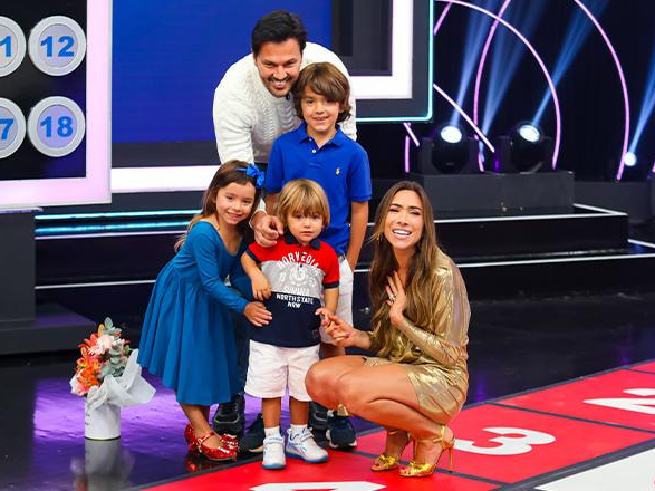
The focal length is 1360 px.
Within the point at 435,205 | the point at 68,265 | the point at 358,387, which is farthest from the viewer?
the point at 435,205

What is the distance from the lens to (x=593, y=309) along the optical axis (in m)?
7.02

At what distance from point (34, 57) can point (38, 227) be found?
4.70 feet

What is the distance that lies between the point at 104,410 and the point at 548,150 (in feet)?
14.6

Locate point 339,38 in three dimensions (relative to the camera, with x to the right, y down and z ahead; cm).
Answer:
(7, -114, 751)

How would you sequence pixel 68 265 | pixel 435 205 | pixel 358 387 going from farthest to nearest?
pixel 435 205, pixel 68 265, pixel 358 387

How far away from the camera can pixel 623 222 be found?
7.90 metres

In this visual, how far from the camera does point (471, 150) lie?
26.5 ft

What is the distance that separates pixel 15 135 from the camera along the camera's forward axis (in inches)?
217

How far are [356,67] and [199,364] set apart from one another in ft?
11.5

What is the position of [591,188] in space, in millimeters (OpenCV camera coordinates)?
(1818, -395, 9374)

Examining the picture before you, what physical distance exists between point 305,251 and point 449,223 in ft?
10.7

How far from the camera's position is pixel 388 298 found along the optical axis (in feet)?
13.6

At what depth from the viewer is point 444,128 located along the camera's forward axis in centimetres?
808

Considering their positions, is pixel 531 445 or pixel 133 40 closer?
pixel 531 445

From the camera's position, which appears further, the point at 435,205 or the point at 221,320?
the point at 435,205

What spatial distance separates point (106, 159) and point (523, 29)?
4.13 meters

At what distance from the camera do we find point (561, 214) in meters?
7.80

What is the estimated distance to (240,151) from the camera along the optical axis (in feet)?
14.2

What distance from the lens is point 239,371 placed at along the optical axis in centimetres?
437

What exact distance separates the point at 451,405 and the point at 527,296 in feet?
11.1

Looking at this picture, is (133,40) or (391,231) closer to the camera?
(391,231)

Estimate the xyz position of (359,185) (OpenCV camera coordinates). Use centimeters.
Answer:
(10, -19, 431)
